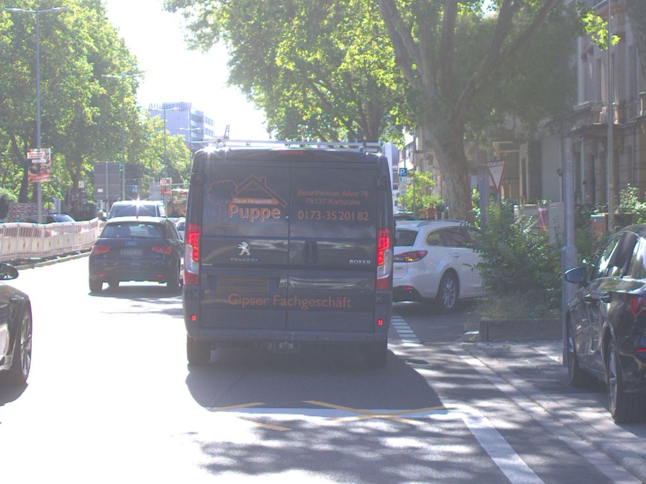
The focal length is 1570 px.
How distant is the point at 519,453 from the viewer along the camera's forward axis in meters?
10.1

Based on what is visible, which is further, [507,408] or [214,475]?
[507,408]

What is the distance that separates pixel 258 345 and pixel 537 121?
83.0 ft

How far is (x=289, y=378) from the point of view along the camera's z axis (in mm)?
14670

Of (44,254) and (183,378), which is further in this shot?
(44,254)

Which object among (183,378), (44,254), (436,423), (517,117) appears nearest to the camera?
(436,423)

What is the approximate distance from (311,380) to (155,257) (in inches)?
572

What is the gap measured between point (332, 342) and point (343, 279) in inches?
23.4

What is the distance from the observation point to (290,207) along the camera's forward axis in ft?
48.0

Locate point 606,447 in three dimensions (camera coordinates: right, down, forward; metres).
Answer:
(1.87, 1.35, 10.38)

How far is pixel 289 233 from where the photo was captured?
48.1ft

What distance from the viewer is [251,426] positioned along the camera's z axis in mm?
11304

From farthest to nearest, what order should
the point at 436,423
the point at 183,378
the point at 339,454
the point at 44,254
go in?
the point at 44,254 > the point at 183,378 > the point at 436,423 > the point at 339,454

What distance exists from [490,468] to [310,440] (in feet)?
5.00

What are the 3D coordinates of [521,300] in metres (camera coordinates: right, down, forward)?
(2.54, 0.74, 20.10)

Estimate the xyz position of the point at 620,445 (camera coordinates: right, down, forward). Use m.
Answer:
(1.96, 1.33, 10.32)

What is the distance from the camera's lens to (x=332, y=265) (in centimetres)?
1464

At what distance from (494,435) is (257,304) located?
421cm

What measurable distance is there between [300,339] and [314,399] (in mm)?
1593

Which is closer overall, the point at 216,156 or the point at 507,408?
the point at 507,408

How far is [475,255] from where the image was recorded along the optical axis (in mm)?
25016

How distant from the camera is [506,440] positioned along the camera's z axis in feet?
35.0

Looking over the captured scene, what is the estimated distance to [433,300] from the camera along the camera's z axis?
24.4 metres
